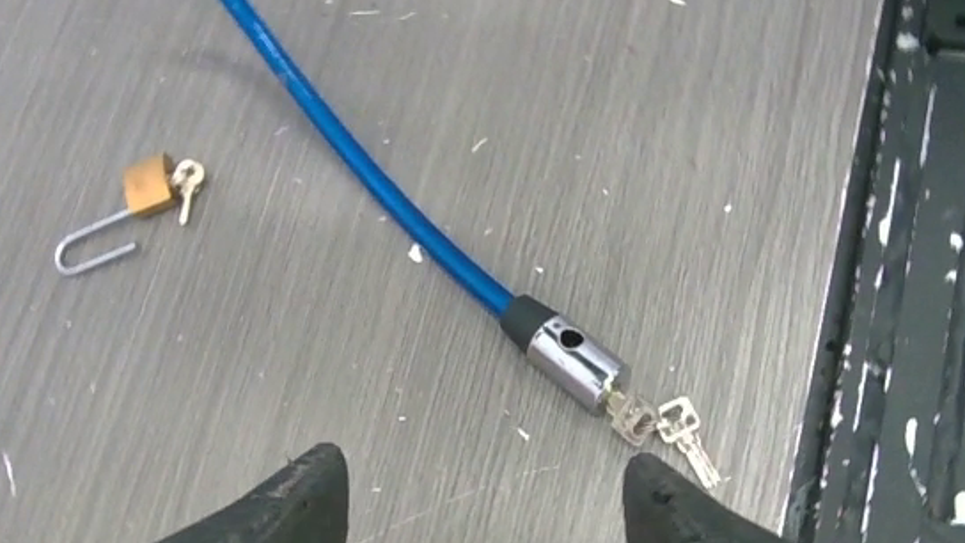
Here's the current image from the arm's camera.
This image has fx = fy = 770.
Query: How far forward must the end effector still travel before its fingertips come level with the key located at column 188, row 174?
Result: Estimated 10.5 inches.
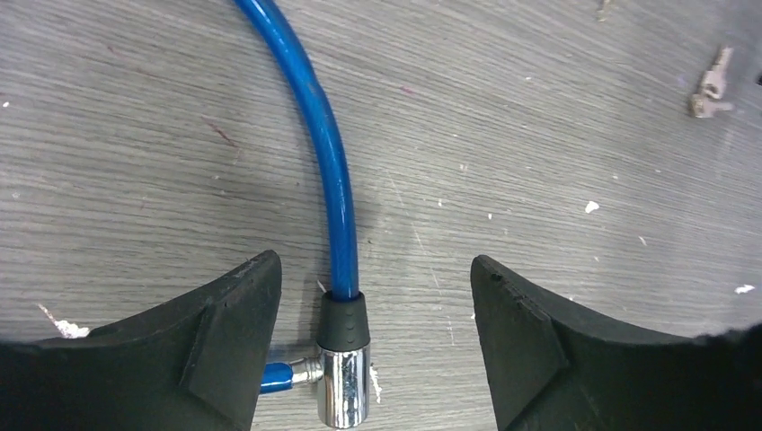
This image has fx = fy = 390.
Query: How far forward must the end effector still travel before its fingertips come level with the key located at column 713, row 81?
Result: Estimated 6.6 inches.
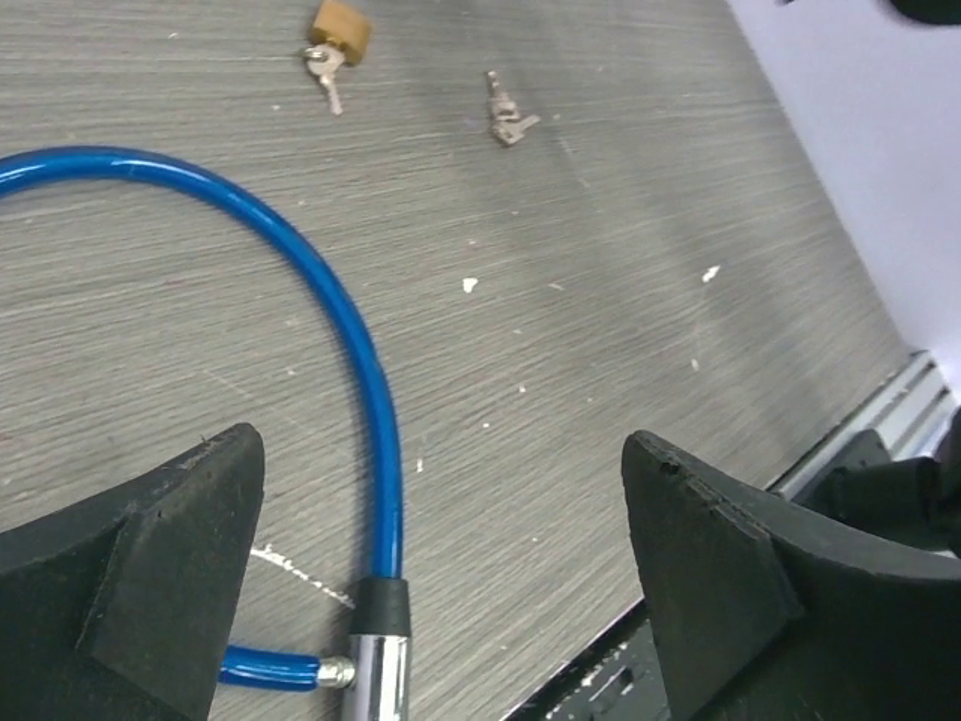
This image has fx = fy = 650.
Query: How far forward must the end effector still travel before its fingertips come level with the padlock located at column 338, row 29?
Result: Estimated 10.7 inches.
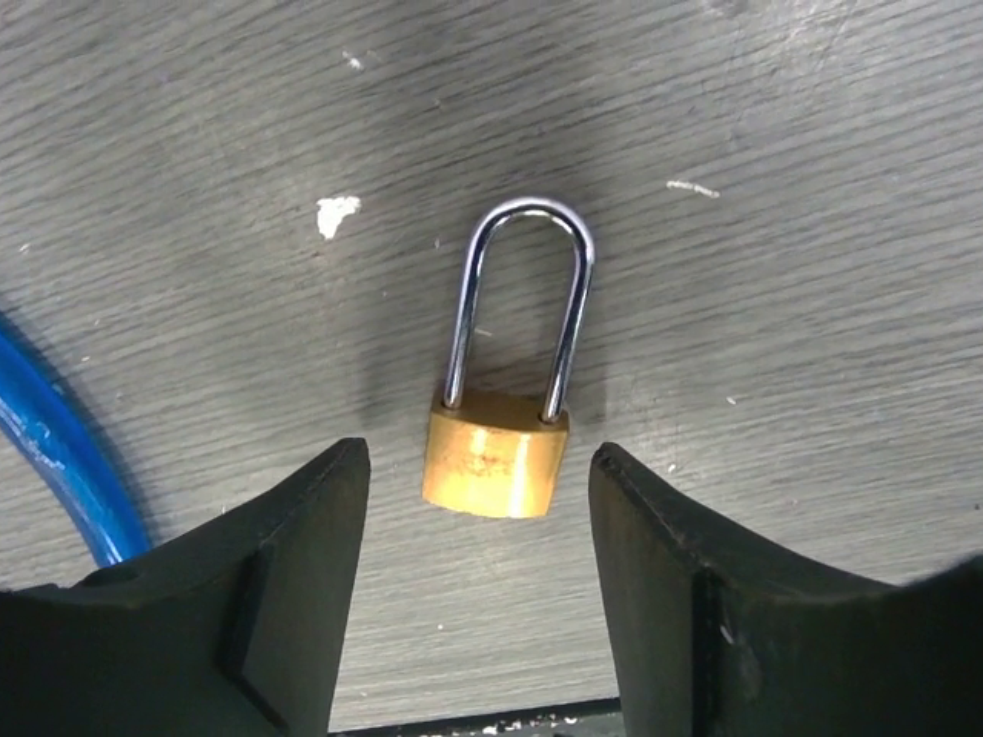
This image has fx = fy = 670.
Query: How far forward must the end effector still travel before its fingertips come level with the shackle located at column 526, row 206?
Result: Estimated 0.6 inches.
